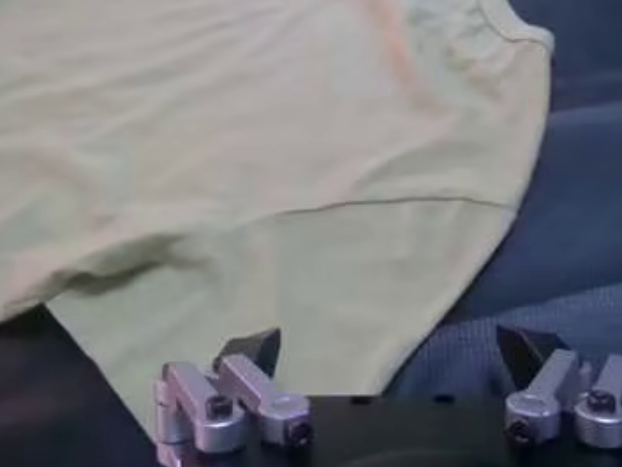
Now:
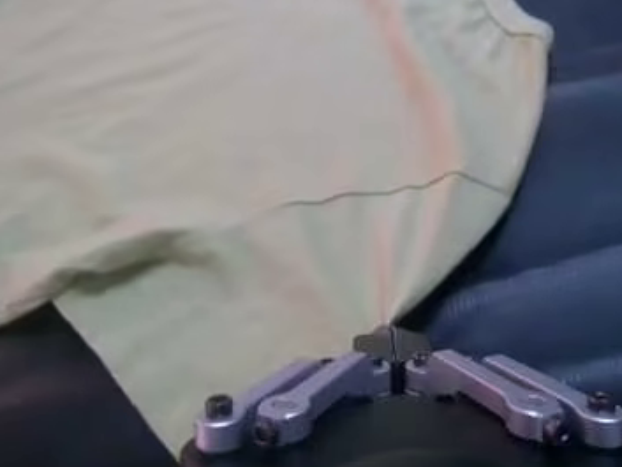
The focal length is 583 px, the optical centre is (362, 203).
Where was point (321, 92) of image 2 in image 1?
[321, 98]
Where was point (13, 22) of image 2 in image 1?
[18, 21]
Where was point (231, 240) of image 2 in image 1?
[227, 246]
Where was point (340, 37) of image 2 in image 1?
[342, 43]
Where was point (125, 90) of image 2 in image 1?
[127, 93]
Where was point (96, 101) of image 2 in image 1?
[97, 103]
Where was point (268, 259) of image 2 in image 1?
[263, 267]
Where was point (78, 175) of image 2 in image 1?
[78, 177]
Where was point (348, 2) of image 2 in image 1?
[350, 8]
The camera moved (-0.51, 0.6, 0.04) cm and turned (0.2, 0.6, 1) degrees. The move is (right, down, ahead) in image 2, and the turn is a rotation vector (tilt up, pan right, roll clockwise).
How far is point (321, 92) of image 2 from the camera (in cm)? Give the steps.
Match in image 1: (321, 98)
Lens distortion: small
Corrected for the turn = (321, 98) rotated by (-0.2, -0.6, -1) degrees = (313, 101)
Disparity in y = 101 - 92 = 9 px, too small to triangulate
Depth ≈ 37.3 cm
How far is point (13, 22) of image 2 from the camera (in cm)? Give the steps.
Match in image 1: (18, 21)
Lens distortion: small
Corrected for the turn = (18, 21) rotated by (-0.2, -0.6, -1) degrees = (7, 28)
Disparity in x = 7 - 13 = -6 px, too small to triangulate
Depth ≈ 52.8 cm
